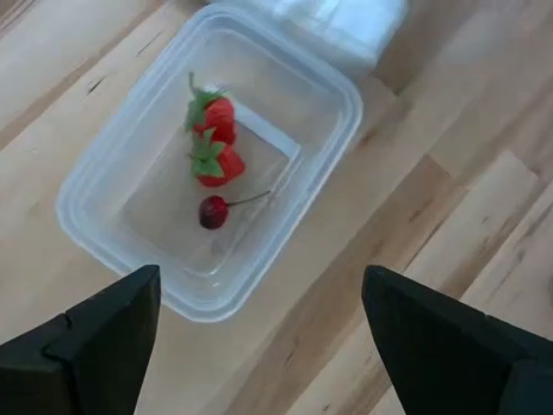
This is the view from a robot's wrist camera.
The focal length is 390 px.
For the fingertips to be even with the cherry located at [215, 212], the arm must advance 0.152 m.
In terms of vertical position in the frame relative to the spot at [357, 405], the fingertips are further up.
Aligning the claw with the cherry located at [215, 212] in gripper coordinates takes 0.024 m left and 0.031 m down.
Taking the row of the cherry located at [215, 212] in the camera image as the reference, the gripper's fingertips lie below it.
